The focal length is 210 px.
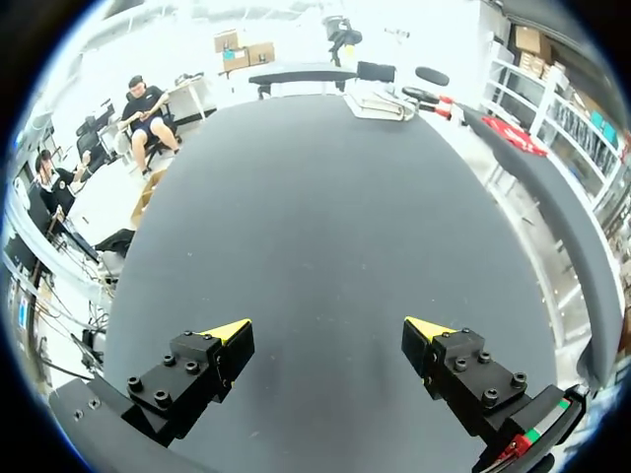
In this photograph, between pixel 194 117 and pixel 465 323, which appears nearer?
pixel 465 323

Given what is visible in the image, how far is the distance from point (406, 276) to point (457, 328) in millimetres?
91

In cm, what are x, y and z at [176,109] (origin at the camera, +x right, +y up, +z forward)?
(-230.6, 207.3, 205.9)

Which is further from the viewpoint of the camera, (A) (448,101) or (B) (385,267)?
(A) (448,101)

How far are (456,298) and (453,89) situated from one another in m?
3.647

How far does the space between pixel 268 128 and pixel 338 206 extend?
30.9 centimetres

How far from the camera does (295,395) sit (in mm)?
154

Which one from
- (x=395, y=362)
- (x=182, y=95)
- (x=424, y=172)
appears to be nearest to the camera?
(x=395, y=362)

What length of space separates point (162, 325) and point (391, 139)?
1.755ft

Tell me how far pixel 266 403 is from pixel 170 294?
0.171m

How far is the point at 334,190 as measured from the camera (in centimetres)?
30.3

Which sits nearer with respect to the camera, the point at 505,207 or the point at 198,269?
the point at 198,269

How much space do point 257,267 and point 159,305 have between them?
0.473ft

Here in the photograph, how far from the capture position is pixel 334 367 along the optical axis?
0.172 m

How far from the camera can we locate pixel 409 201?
29.9 cm

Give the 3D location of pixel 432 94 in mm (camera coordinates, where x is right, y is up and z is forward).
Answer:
(851, 1223, 1203)

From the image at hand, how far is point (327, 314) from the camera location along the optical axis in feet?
0.661

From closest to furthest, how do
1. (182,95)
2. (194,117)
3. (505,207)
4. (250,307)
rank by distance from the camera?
(250,307), (505,207), (182,95), (194,117)

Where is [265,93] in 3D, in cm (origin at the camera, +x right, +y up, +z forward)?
(-41.8, 103.1, 109.7)

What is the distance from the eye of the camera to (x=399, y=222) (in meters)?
0.273

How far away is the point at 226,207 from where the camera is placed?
279 mm

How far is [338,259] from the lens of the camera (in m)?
0.238

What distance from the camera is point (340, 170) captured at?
332 millimetres
